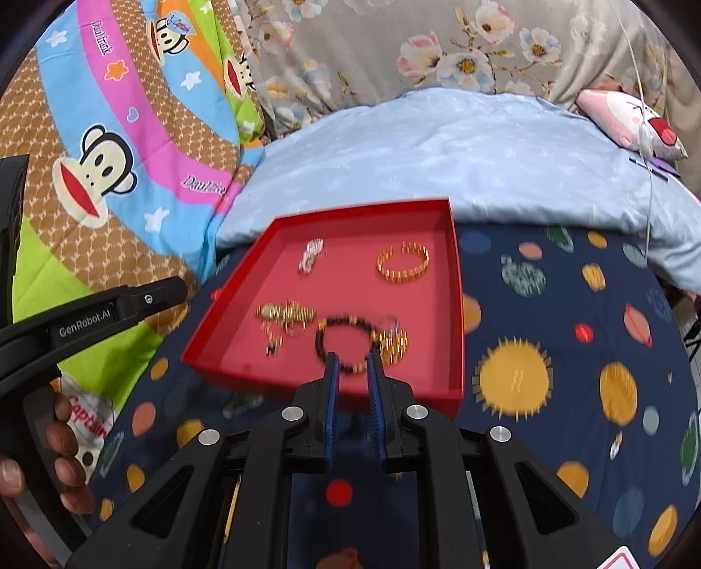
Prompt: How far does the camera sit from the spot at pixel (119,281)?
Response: 31.1 cm

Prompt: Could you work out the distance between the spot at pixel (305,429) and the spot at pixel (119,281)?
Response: 42.8 cm

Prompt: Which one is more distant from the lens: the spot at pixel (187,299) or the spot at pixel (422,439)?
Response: the spot at pixel (187,299)

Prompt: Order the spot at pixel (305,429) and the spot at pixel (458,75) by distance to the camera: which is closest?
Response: the spot at pixel (305,429)

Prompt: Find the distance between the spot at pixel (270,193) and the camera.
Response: 47.2 cm

